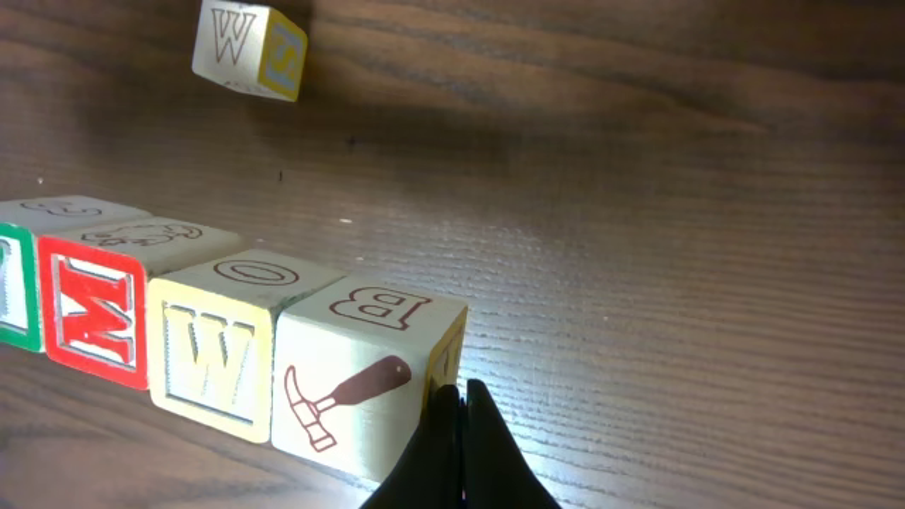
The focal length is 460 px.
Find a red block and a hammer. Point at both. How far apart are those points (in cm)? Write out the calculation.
Red block: pixel (92, 277), depth ≈ 9.8 cm
Hammer: pixel (385, 375), depth ≈ 7.9 cm
Offset across the image ≈ 6.7 cm
Depth offset = 9.8 - 7.9 = 1.9 cm
Distance = sqrt(offset across the image^2 + depth offset^2) = sqrt(6.7^2 + 1.9^2) = 7.0 cm
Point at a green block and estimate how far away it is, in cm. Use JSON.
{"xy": [23, 291], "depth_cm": 10.7}
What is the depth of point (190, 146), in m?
0.217
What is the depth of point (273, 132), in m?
0.208
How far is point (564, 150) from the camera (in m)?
0.183
